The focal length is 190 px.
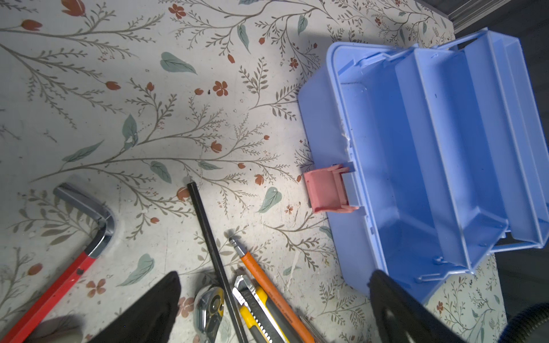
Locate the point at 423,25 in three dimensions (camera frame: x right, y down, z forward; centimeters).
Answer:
(32.5, -30.1, 42.2)

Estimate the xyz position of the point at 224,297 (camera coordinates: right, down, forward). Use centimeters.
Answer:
(-4.7, 10.8, 17.7)

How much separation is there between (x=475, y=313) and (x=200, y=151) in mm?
587

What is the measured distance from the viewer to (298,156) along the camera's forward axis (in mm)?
242

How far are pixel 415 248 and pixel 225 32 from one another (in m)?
0.369

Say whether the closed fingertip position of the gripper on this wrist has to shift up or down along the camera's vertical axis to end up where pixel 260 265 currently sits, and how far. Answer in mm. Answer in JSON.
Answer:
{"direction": "down", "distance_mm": 43}

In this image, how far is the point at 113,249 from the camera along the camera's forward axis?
6.11 inches

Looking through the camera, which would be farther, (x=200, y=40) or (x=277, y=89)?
(x=277, y=89)

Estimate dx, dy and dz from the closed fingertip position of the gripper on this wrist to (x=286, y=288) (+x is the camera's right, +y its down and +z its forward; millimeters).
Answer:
(14, 72, 122)

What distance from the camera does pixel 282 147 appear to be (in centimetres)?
23.3

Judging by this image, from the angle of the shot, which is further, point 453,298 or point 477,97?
point 453,298

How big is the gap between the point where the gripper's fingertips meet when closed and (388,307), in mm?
50

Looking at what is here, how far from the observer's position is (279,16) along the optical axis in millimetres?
253

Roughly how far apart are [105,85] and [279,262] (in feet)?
0.747

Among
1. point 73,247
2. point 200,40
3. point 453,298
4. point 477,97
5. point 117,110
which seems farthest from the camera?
point 453,298

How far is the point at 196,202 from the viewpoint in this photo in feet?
0.584

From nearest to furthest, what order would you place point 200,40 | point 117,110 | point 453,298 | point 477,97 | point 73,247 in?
point 73,247 → point 117,110 → point 200,40 → point 477,97 → point 453,298

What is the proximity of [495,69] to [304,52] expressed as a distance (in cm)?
21.3

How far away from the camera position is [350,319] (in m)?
0.250

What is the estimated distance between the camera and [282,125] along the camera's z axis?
0.776 ft

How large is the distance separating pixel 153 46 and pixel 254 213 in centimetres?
18.1

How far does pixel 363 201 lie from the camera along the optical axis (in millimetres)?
181

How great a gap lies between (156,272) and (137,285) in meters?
0.015

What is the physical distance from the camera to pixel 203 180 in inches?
7.49

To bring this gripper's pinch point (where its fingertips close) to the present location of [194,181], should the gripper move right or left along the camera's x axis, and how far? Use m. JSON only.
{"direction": "left", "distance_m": 0.075}

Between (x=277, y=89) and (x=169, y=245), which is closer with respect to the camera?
(x=169, y=245)

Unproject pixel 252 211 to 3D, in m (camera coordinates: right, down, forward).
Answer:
(-0.024, 0.041, 0.209)
